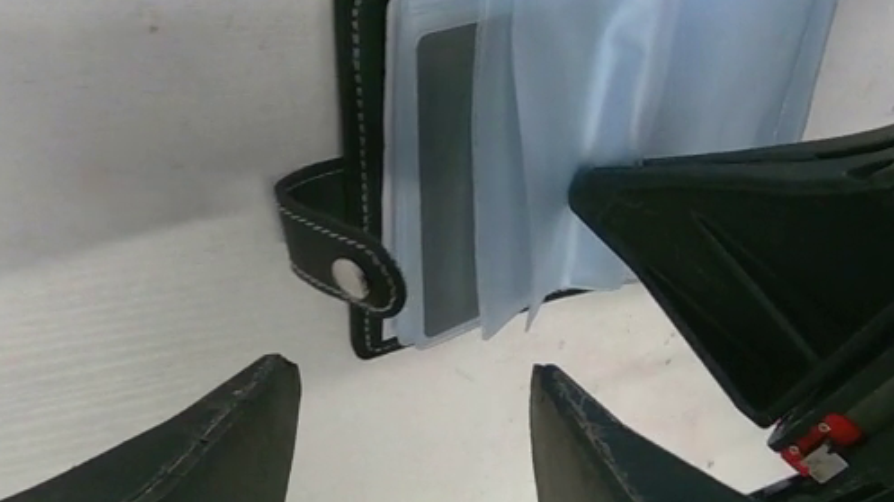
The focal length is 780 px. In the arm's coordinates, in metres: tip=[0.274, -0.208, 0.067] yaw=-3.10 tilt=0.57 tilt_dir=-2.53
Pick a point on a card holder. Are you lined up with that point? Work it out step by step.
Card holder: at (470, 197)
Spot straight below the gripper: (355, 306)
Gap right in the picture: about 0.042 m
Gap up in the picture: about 0.005 m
Picture right, in the arm's axes = (cos(yaw), sin(yaw)) = (cos(-3.10), sin(-3.10)) = (-0.999, -0.042)
Picture up, in the arm's axes = (-sin(yaw), cos(yaw)) = (0.042, -0.999)
Move = gap right * picture right + gap up * picture up = 0.042 * (-0.999, -0.042) + 0.005 * (0.042, -0.999) = (-0.042, -0.007) m
Target = tip + move = (0.274, -0.208) + (-0.042, -0.007) = (0.232, -0.215) m
Distance to move = sqrt((-0.042)^2 + (-0.007)^2) = 0.043 m
Lined up (within 0.02 m)? 0.043 >= 0.02, so no
